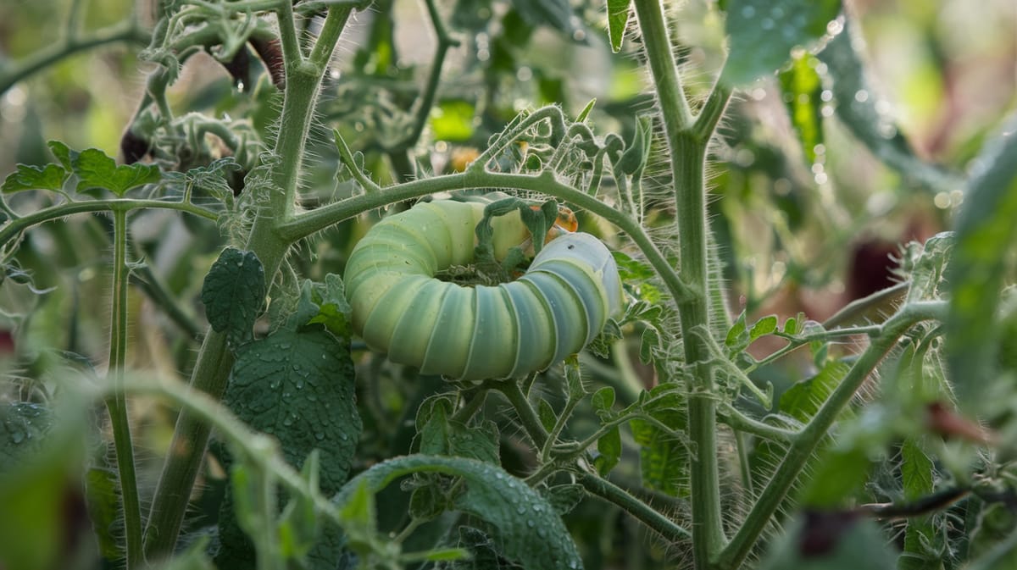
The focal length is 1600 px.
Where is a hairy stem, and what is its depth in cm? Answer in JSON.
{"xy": [632, 506], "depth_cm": 27.1}
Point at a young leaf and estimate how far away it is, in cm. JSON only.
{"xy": [804, 102], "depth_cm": 33.1}
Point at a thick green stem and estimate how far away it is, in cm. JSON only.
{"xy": [271, 262], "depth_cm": 26.3}
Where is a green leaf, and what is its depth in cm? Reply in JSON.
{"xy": [300, 396], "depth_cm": 24.7}
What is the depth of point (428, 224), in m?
0.263
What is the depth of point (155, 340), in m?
0.426
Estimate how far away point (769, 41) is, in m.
0.210
